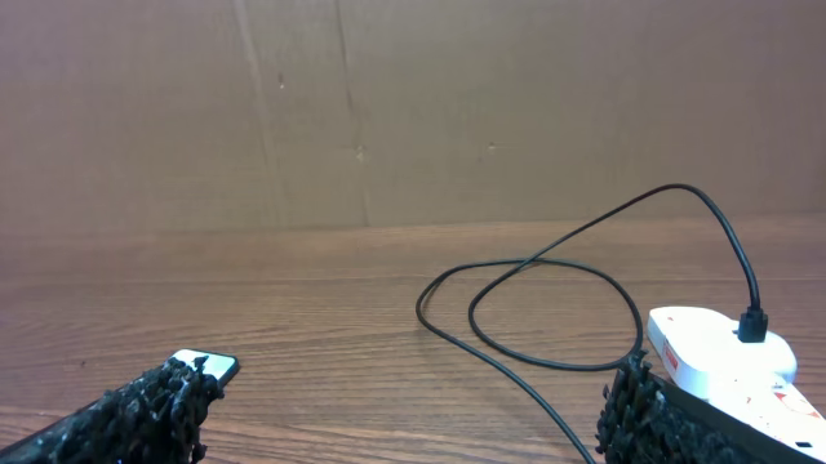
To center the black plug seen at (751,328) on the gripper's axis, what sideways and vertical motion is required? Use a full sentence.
In the gripper's own frame, pointing the fingers straight at the black plug seen at (751,328) calls for a shift of 224 millimeters to the right and 101 millimeters down.
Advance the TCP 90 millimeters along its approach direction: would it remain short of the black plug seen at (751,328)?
yes
